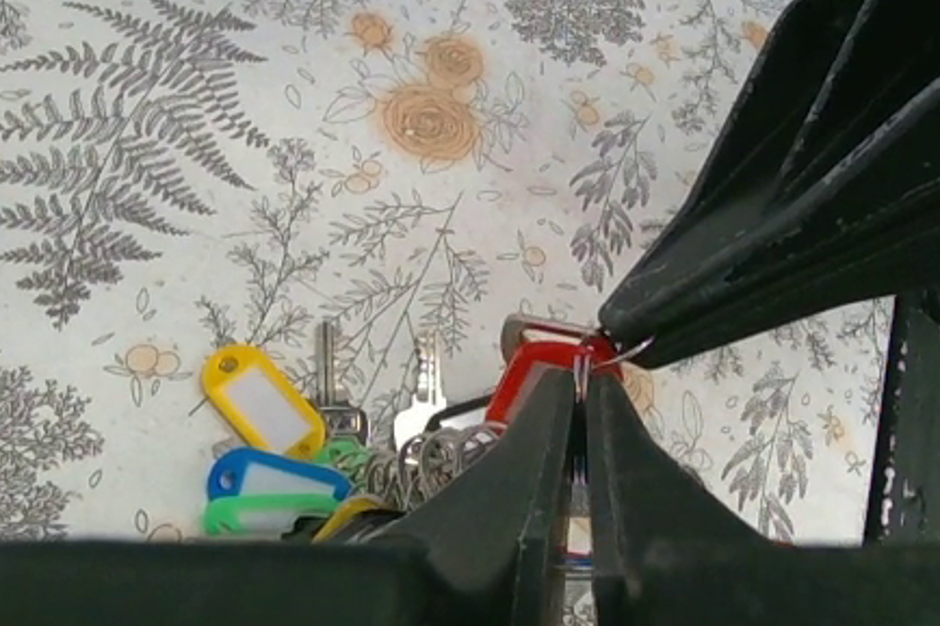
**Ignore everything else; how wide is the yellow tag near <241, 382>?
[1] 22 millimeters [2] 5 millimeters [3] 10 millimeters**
[1]

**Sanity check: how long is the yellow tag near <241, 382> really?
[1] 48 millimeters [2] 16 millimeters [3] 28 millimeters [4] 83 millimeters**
[1]

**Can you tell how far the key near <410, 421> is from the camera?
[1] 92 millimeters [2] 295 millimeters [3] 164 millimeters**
[2]

